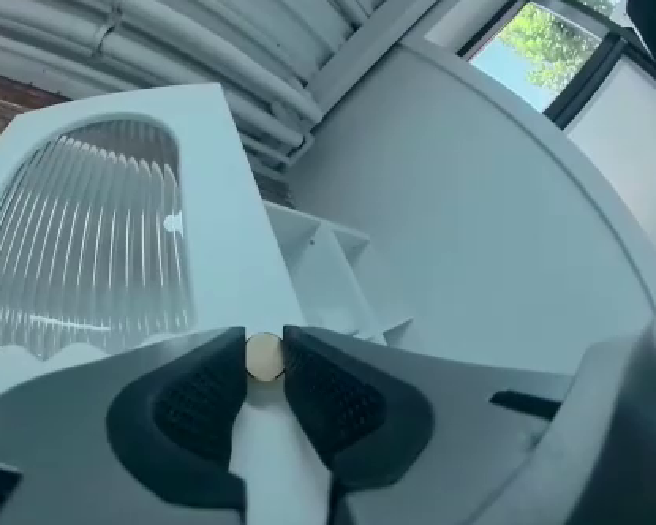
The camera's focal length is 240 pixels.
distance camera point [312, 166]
54.9 in.
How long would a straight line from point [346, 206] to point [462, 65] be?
36.8 in.
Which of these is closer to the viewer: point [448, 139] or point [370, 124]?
Point [448, 139].
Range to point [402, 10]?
36.0 in.
